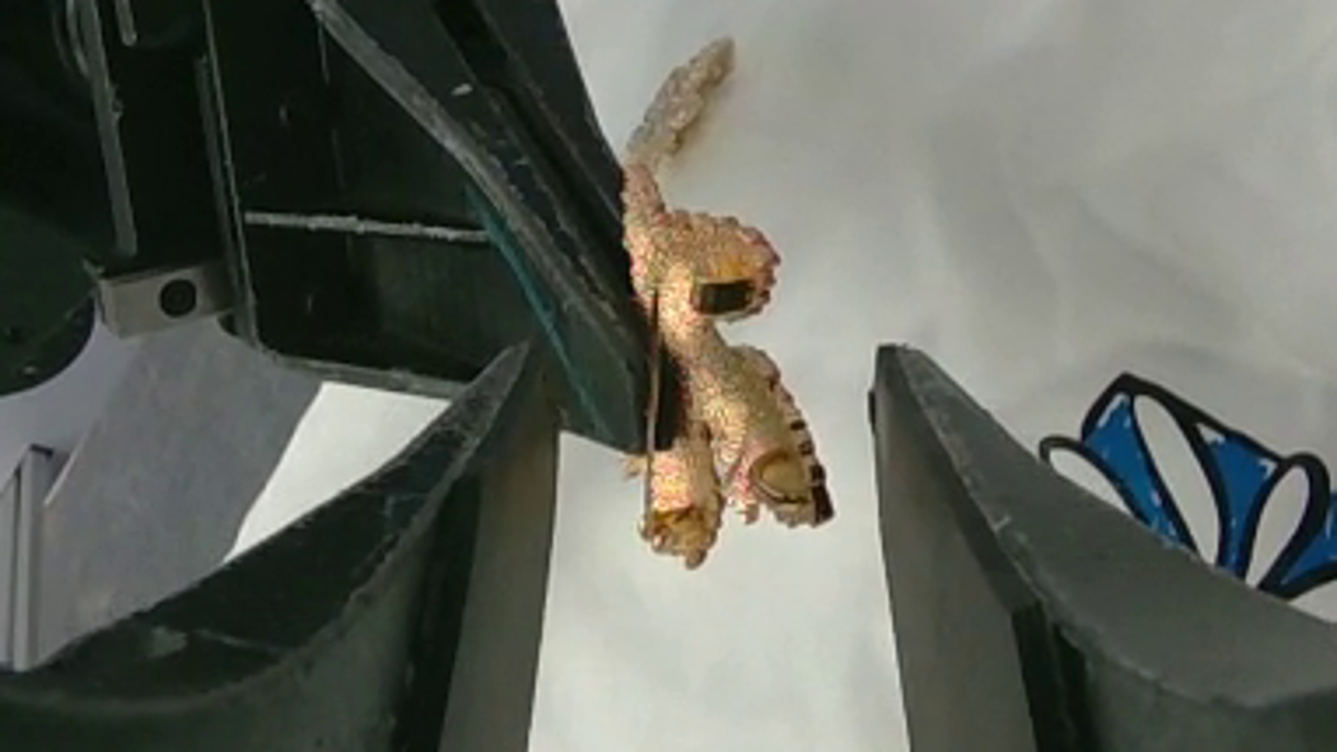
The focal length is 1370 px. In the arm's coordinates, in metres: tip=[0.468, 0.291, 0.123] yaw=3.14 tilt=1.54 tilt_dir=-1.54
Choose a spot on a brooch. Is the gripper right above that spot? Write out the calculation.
Brooch: at (715, 341)
Spot straight below the gripper: (1197, 619)
Offset right in the picture: about -0.005 m
Offset up in the picture: about 0.009 m
Picture right, in the arm's axes = (cos(yaw), sin(yaw)) = (cos(3.14), sin(3.14)) = (-1.000, 0.002)
Picture up, in the arm's axes = (-sin(yaw), cos(yaw)) = (-0.002, -1.000)
Move = offset right * picture right + offset up * picture up = -0.005 * (-1.000, 0.002) + 0.009 * (-0.002, -1.000) = (0.005, -0.009) m
Target = tip + move = (0.468, 0.291) + (0.005, -0.009) = (0.473, 0.282) m
Distance to move = sqrt(0.005^2 + (-0.009)^2) = 0.010 m
Lined up (within 0.02 m)? 0.010 < 0.02, so yes
